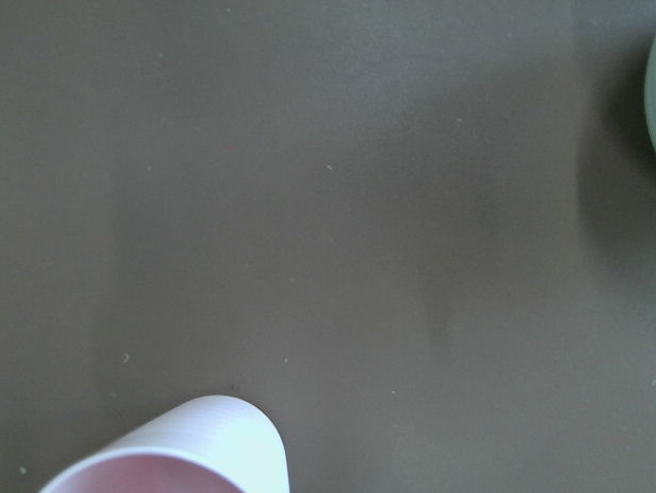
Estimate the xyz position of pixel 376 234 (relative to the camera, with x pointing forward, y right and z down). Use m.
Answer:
(0.211, 0.021, -0.005)

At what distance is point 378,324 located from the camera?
8.29 inches

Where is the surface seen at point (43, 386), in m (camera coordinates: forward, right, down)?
(0.211, -0.123, 0.061)

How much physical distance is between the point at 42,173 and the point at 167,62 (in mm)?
73

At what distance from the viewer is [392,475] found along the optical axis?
21.0 centimetres

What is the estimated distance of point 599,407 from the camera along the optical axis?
0.687ft

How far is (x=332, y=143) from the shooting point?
0.211 m

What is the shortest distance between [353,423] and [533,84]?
0.540 ft

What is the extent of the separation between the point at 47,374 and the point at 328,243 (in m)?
0.134

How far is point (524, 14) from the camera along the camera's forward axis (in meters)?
0.211

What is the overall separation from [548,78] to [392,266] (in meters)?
0.105

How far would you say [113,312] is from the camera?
21.1cm

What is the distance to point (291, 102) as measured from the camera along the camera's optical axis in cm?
21.1

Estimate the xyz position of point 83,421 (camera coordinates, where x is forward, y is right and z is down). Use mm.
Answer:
(211, -106, 76)

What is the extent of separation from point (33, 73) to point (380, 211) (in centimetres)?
16.3

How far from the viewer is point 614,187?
210 millimetres

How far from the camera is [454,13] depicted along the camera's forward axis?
21.1cm

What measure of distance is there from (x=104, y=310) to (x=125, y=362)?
0.024 metres
